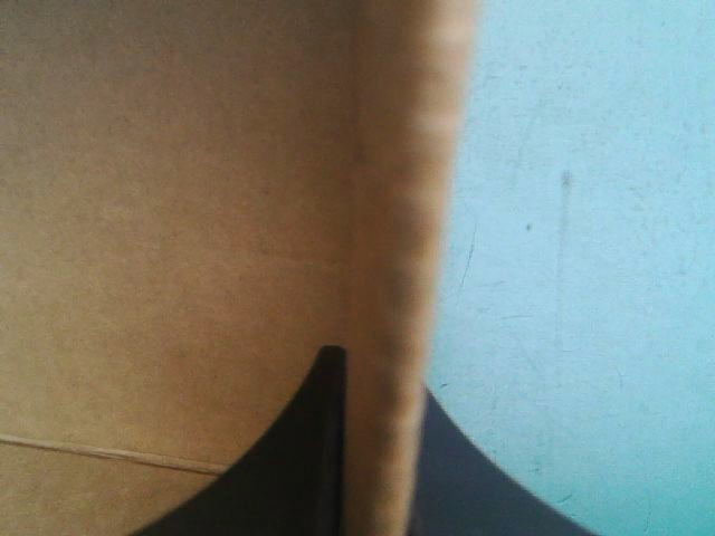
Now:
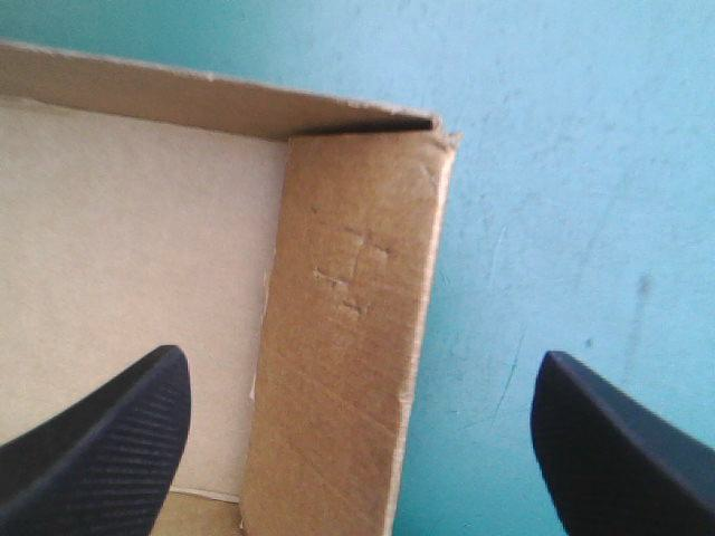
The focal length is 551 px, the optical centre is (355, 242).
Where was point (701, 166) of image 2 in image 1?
[596, 88]
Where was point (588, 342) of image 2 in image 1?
[528, 227]
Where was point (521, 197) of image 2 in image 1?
[463, 121]
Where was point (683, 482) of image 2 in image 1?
on the gripper
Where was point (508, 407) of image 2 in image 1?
[470, 284]
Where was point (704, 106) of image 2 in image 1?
[592, 44]
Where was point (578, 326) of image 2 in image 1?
[518, 216]
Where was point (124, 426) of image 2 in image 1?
on the gripper
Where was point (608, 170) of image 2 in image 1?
[527, 96]
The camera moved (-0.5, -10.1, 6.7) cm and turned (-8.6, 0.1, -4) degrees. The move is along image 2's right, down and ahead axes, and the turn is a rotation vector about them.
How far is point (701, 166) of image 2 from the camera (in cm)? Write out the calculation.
In image 1: (596, 88)
Lens distortion: small
Without the rotation = (596, 88) rotated by (8.6, -0.1, 4) degrees = (621, 13)
Shift in y = 13 − 166 = -153 px
Pixels from centre = 13 − 242 = -229 px
Depth = (focal length × move down − pixels from centre × move ahead) ÷ shift = (551 × (-10.1) − (-229) × 6.7) ÷ (-153) = (-5565.1 − (-1534.3)) ÷ (-153) = -4030.8 ÷ (-153) = 26.3 cm
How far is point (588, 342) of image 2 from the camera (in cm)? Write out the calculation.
In image 1: (528, 227)
Lens distortion: small
Without the rotation = (528, 227) rotated by (8.6, -0.1, 4) degrees = (533, 156)
Shift in y = 156 − 342 = -186 px
Pixels from centre = 156 − 242 = -86 px
Depth = (focal length × move down − pixels from centre × move ahead) ÷ shift = (551 × (-10.1) − (-86) × 6.7) ÷ (-186) = (-5565.1 − (-576.2)) ÷ (-186) = -4988.9 ÷ (-186) = 26.8 cm
